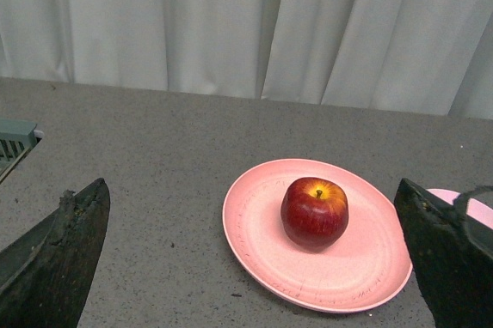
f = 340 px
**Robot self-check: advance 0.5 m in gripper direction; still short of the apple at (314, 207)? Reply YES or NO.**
NO

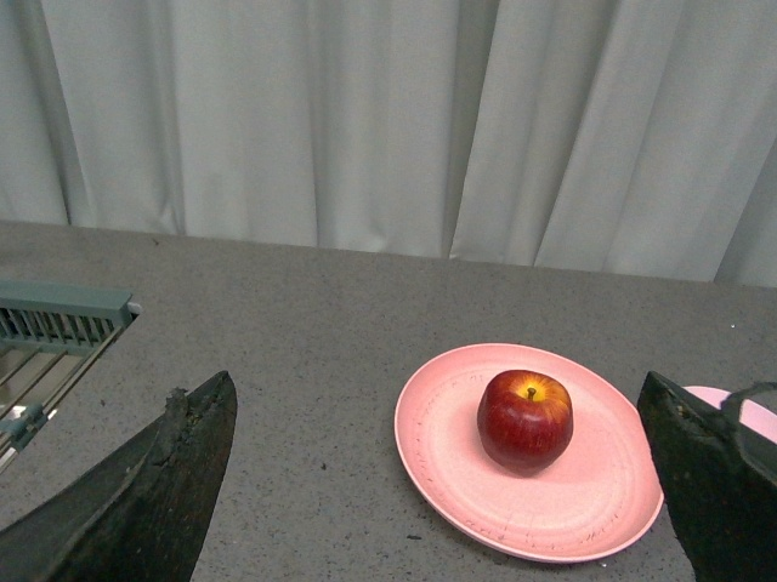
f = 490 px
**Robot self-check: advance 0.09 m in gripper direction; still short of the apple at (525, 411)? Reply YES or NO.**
YES

